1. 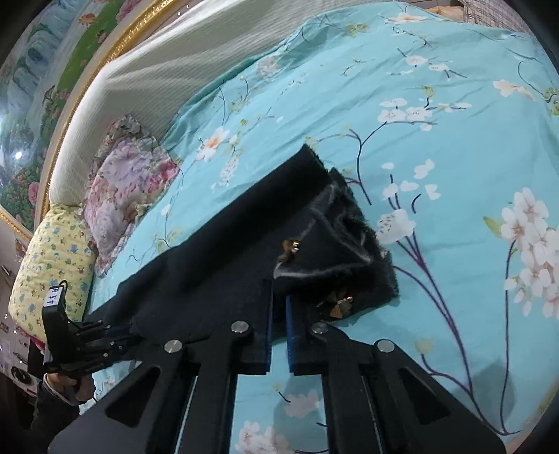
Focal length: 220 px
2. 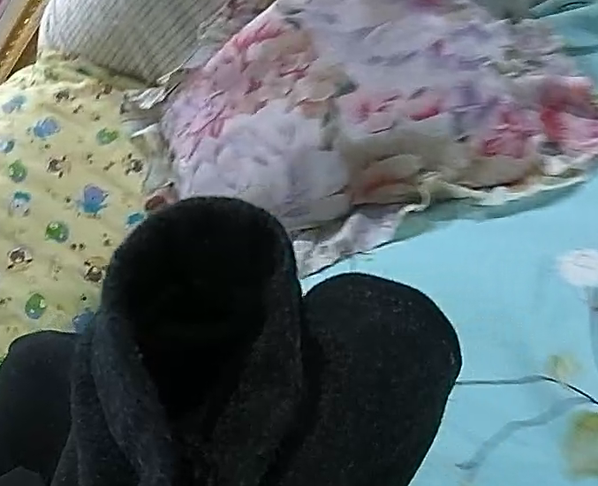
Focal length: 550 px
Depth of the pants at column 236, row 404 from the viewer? 10.0 centimetres
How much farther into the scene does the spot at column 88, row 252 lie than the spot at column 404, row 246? 17.0 centimetres
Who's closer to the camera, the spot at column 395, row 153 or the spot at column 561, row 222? the spot at column 561, row 222
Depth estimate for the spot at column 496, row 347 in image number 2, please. 27.0 centimetres
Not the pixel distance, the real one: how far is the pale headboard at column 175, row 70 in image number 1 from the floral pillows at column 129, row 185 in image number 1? 32.4 centimetres
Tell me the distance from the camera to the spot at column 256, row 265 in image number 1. 16.2 centimetres
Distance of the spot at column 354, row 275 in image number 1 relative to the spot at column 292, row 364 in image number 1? 5.8 centimetres
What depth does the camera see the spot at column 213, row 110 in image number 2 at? 51.5 centimetres
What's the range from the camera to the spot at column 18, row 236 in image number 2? 53.8 centimetres
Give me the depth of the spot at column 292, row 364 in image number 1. 6.4 centimetres
